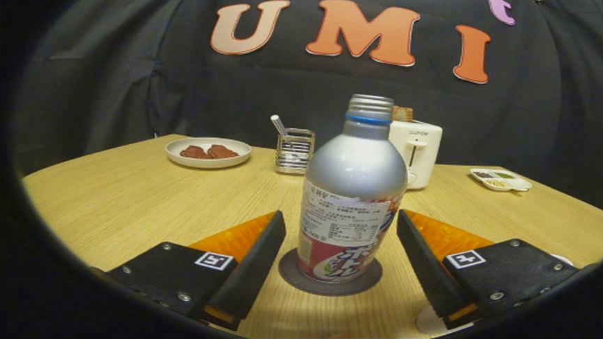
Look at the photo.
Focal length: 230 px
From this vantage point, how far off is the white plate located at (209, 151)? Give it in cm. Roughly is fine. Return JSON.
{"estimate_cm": 48}

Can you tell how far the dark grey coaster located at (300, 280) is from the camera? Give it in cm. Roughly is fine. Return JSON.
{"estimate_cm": 16}

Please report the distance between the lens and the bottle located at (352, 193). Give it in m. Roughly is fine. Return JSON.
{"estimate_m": 0.13}

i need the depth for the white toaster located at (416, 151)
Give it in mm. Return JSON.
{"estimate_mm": 416}

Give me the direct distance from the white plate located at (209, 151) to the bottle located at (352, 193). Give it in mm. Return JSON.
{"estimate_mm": 465}

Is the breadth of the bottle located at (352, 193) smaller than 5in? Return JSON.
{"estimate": true}

